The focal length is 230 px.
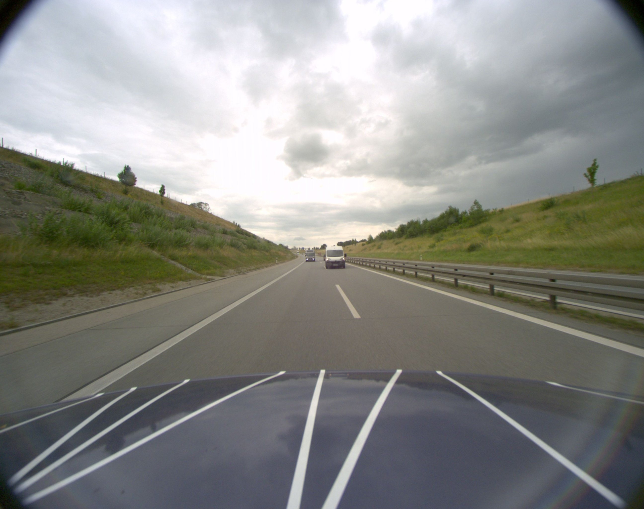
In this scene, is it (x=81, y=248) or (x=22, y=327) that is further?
(x=81, y=248)

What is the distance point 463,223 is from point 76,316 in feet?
226

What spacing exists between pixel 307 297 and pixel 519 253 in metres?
28.2

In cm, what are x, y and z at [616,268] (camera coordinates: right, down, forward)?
(2036, 78, 1570)

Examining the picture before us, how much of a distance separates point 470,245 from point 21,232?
4366 centimetres

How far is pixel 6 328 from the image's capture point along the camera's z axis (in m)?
5.15

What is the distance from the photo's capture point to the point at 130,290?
9.90 metres

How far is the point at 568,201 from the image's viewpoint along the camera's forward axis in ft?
117

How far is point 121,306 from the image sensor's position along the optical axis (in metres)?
7.92

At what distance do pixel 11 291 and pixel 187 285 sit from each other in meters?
6.18

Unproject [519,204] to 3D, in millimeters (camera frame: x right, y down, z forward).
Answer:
(41900, -11182, 48236)

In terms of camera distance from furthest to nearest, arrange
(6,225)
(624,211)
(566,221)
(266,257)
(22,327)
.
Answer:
(266,257), (566,221), (624,211), (6,225), (22,327)

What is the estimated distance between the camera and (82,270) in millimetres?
9665

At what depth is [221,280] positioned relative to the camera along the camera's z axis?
15.7 meters

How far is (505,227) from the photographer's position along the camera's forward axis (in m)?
37.7

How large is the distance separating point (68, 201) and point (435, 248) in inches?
2069

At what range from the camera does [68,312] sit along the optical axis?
6.73 meters

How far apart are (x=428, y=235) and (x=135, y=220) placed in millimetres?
64165

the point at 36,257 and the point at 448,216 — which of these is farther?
the point at 448,216

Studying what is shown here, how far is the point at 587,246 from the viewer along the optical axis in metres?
19.9

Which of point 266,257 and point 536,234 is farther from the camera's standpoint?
point 266,257

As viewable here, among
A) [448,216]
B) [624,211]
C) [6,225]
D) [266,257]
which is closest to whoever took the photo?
[6,225]

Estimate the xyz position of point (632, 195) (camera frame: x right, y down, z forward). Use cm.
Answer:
(3591, -710, 2625)
